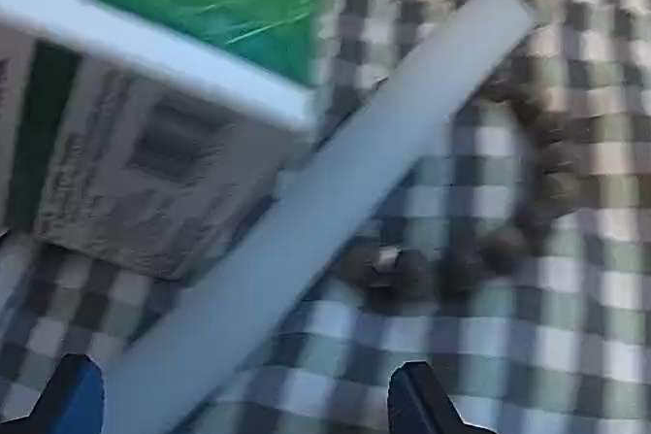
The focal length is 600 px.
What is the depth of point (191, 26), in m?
0.10
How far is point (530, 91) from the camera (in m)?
0.16
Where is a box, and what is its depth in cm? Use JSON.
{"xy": [104, 24], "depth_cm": 9.3}
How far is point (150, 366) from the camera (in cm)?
13.3
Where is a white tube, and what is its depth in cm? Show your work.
Pixel: (249, 291)
Opposite edges: (265, 214), (324, 271)
Apparent size = √((324 − 265)² + (271 − 214)²) = 82 px
Physical size ≈ 2.0 cm
Depth = focal length × physical size / apparent size = 600 × 2.0 / 82 = 14.6 cm
